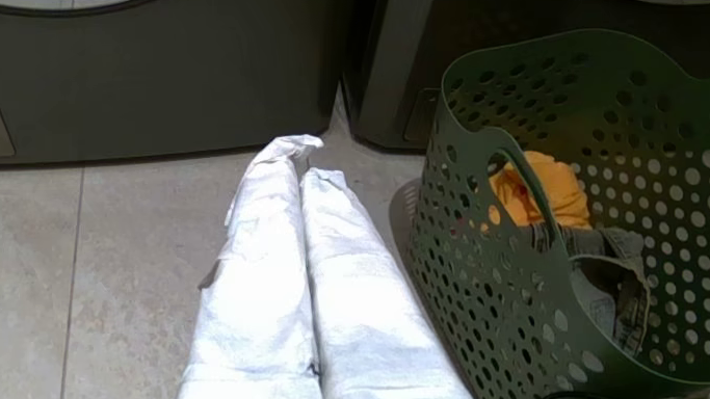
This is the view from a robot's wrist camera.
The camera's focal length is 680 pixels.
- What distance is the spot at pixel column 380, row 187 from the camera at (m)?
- 1.023 m.
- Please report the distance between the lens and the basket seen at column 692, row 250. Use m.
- 0.805 m.
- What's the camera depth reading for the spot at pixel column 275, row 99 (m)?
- 0.934 m.
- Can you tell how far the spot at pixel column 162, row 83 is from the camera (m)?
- 0.854 m.
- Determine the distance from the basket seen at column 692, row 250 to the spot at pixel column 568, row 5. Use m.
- 0.311 m.
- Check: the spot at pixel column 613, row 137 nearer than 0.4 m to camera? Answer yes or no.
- No.
